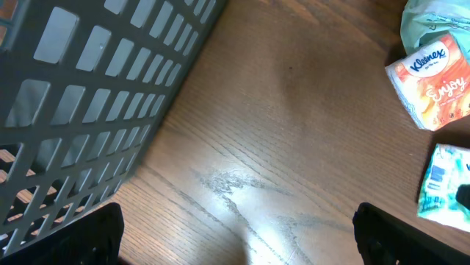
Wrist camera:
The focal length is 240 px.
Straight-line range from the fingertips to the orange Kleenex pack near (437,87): 22.5 cm.
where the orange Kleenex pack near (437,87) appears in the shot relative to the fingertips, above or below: Above.
